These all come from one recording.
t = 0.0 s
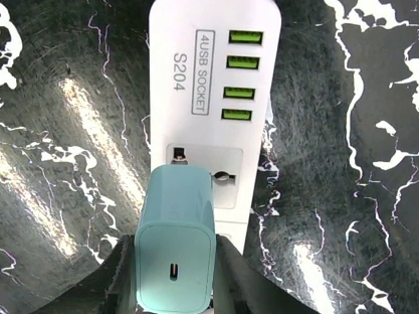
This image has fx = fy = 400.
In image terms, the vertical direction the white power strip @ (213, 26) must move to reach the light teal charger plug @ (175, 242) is down.
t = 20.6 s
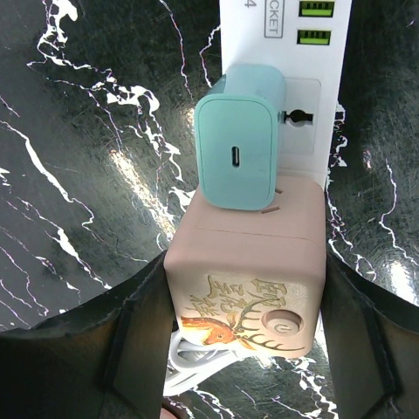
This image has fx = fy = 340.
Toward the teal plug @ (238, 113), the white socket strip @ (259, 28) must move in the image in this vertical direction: down.
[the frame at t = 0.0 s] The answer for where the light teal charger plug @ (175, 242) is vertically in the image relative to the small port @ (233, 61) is down.
